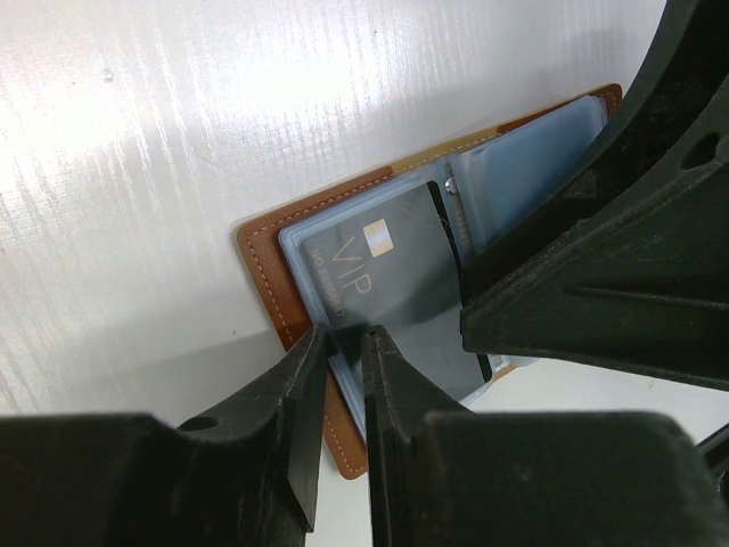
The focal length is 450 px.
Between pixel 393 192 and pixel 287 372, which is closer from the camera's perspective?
pixel 287 372

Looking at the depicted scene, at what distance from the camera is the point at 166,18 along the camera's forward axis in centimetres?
11.9

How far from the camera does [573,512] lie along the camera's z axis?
29 mm

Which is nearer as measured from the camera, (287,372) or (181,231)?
(287,372)

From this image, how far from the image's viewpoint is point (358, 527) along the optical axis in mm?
184

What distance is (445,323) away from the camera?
168 mm

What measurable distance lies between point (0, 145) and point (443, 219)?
13.0 centimetres

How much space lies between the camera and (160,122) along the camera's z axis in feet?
0.404

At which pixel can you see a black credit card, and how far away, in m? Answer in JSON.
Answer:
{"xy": [393, 279], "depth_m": 0.157}

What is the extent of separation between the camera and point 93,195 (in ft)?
0.393

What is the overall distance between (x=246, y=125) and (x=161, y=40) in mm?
30

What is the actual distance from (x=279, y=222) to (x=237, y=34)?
55mm

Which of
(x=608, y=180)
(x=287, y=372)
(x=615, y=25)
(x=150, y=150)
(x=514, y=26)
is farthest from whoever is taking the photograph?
(x=615, y=25)

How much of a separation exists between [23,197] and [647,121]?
177 mm

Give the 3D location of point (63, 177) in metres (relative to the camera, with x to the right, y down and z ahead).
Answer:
(-0.080, -0.027, 0.116)

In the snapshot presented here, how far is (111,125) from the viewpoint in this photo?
0.388 ft

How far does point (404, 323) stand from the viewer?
0.162 meters

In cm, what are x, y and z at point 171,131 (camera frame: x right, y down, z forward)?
(-5.5, -4.2, 12.5)
